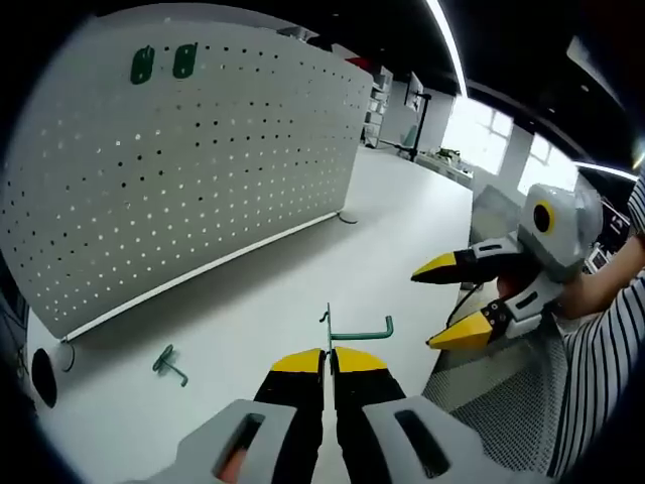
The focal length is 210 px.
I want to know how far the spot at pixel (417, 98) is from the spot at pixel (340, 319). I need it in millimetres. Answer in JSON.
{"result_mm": 2243}
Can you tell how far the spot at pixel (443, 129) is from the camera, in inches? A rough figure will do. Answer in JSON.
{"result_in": 155}
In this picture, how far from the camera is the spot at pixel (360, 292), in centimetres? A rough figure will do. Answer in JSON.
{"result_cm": 35}
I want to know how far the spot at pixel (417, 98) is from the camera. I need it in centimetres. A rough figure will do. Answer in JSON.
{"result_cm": 159}
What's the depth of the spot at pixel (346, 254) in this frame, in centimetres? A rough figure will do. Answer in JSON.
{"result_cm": 43}
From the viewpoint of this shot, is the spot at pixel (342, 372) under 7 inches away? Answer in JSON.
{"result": true}
